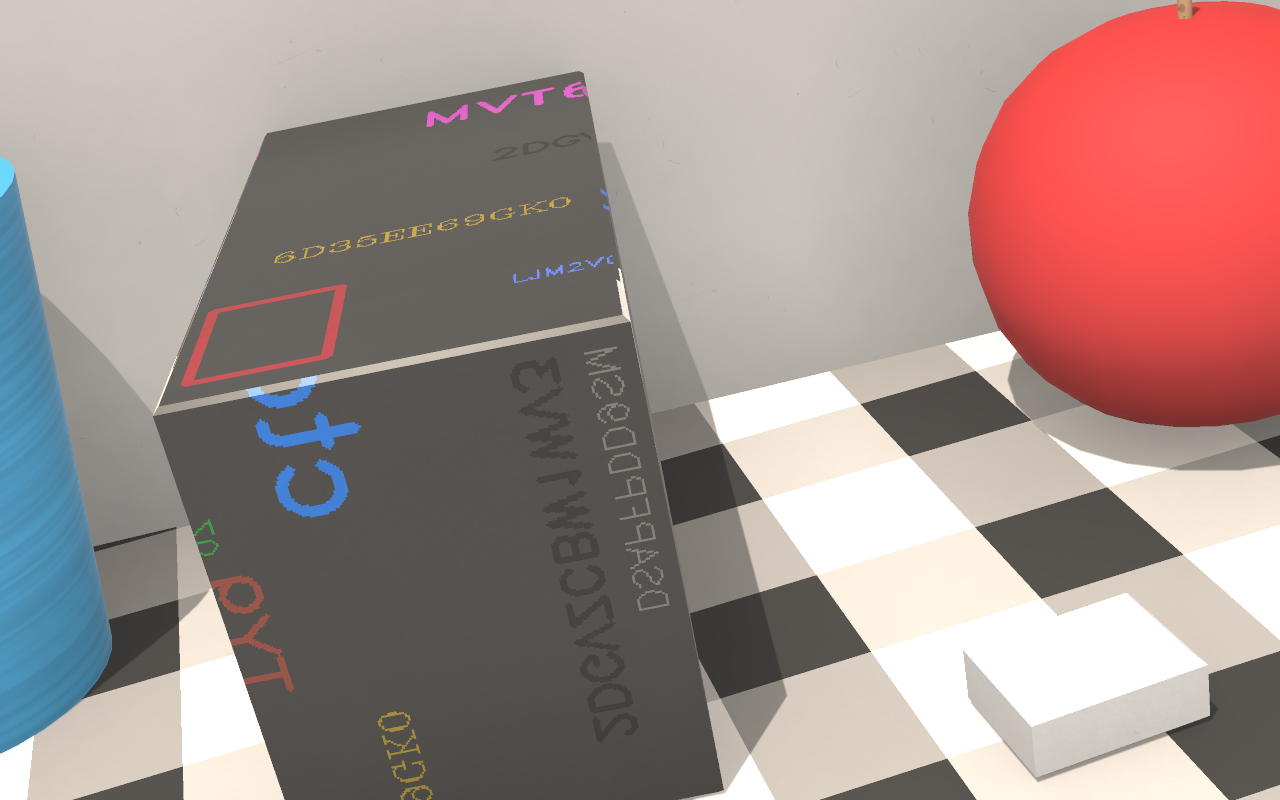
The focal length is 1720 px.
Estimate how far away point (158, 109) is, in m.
0.328
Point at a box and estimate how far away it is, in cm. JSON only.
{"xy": [439, 465], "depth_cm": 22.9}
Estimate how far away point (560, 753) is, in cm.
25.1
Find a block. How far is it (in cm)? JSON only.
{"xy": [1086, 683], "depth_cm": 24.6}
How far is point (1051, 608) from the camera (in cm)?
28.3
